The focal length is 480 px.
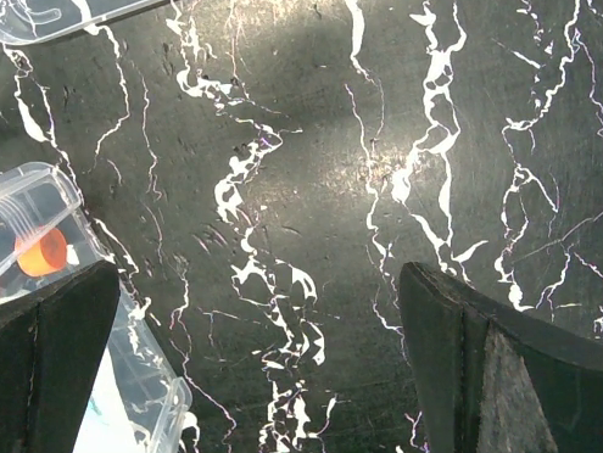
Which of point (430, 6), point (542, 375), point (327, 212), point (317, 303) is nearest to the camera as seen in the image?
point (542, 375)

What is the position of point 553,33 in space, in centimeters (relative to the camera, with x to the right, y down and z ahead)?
(13.7, -10.5, 26.1)

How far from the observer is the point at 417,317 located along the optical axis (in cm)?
13.4

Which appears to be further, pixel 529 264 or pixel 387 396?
pixel 387 396

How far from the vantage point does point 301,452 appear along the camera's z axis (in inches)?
14.81

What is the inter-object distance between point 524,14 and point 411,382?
0.25 meters

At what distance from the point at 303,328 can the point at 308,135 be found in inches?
5.26

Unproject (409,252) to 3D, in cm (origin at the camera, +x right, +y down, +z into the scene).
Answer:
(6.9, 1.7, 31.1)

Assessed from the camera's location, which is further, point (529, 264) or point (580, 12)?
point (529, 264)

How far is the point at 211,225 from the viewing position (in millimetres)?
303

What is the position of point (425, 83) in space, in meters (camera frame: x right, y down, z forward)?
(0.070, -0.081, 0.271)

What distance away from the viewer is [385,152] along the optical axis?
0.939 feet

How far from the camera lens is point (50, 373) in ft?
0.33

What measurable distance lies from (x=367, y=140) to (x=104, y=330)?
19.4 cm

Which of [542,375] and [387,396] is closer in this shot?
[542,375]

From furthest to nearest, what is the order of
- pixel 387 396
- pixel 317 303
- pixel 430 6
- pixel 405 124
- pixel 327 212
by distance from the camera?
pixel 387 396
pixel 317 303
pixel 327 212
pixel 405 124
pixel 430 6

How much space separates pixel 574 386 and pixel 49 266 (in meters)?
0.29

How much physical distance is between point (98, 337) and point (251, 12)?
0.20m

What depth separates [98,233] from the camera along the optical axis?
0.30 metres

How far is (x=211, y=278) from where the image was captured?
0.32 m

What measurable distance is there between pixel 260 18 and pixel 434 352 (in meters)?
0.21

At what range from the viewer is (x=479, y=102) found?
27.5 cm

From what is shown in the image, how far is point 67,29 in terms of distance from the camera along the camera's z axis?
0.25m
